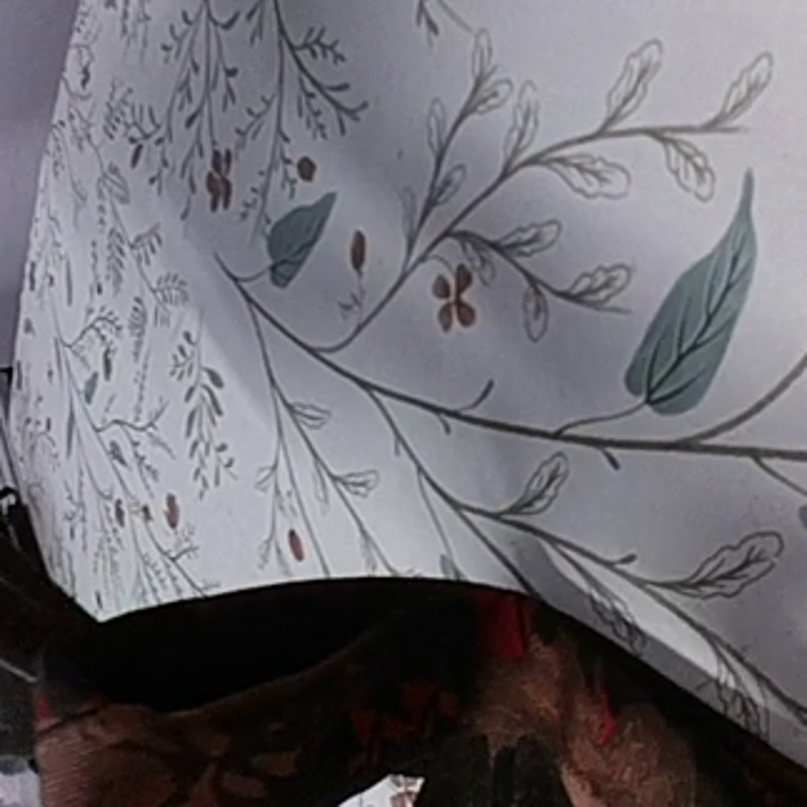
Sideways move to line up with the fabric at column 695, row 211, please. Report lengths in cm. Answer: Right 2.8 cm
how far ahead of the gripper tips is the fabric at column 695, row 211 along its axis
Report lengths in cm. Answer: 4.8 cm
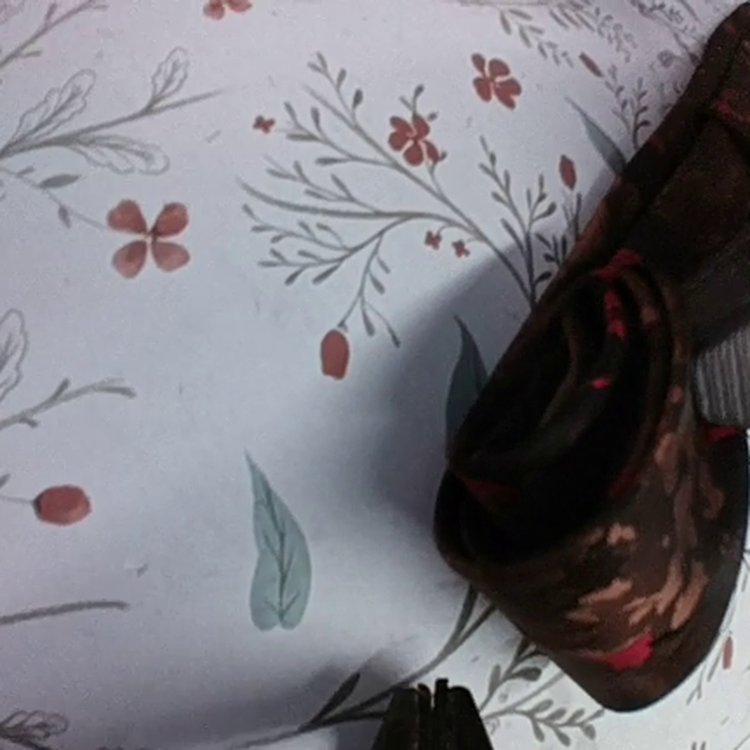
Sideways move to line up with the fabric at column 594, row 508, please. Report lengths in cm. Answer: Right 2.2 cm
